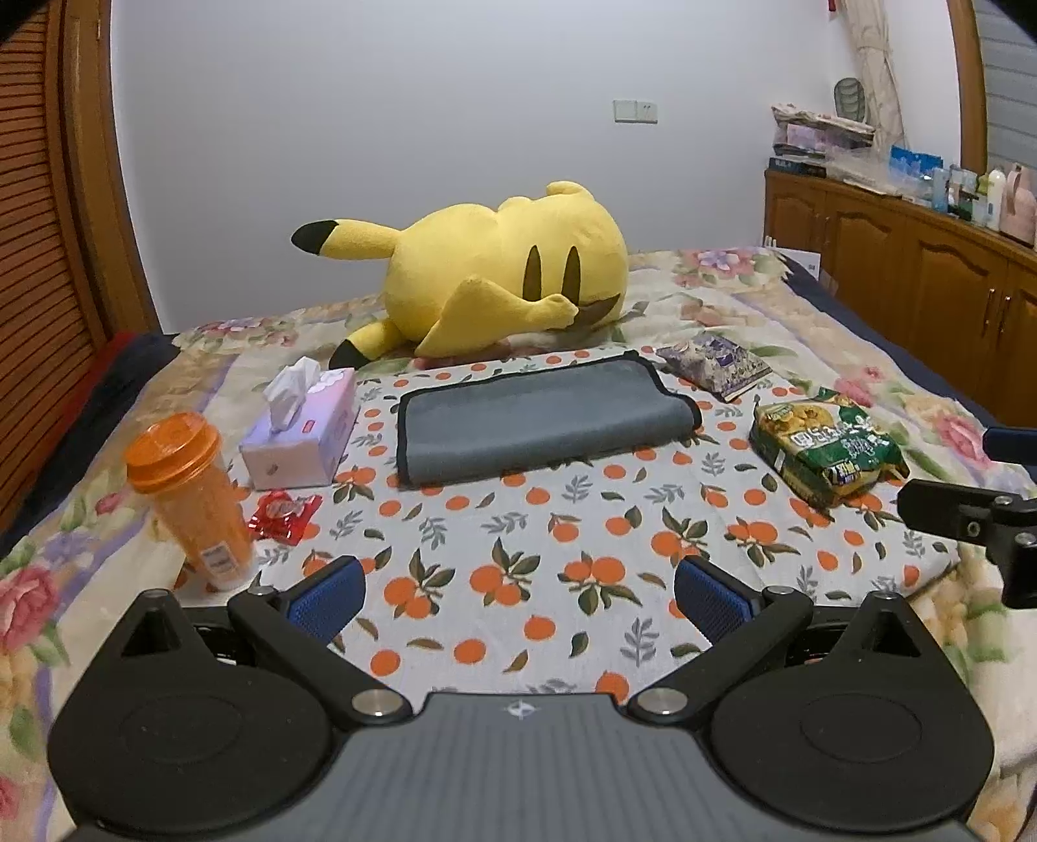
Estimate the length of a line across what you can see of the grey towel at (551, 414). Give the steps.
Real span ≈ 30.8 cm
Opposite edges: (398, 443), (670, 393)
Span in pixels = √((670 − 398)² + (443 − 393)²) = 277 px
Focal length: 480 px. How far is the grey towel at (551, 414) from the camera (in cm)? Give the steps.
Distance from the camera = focal length × real span / span in pixels = 480 × 30.8 / 277 = 53.4 cm
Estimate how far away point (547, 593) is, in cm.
33.5
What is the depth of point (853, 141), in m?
1.271
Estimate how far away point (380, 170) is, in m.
1.463
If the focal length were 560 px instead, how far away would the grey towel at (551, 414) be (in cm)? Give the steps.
Distance from the camera = focal length × real span / span in pixels = 560 × 30.8 / 277 = 62.3 cm
